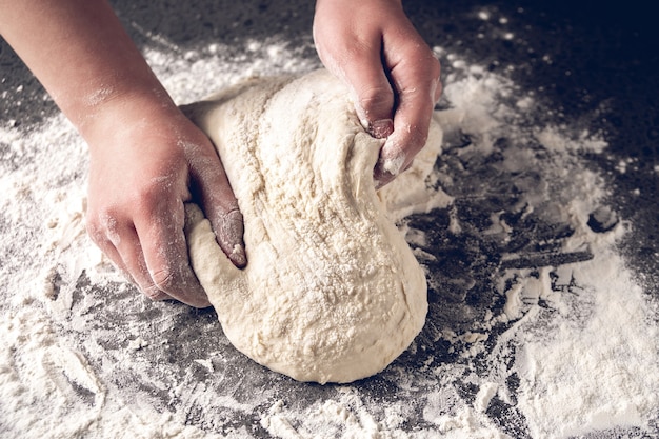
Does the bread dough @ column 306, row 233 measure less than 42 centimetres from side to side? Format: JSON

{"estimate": true}

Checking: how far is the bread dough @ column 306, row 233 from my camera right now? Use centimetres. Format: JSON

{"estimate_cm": 69.3}

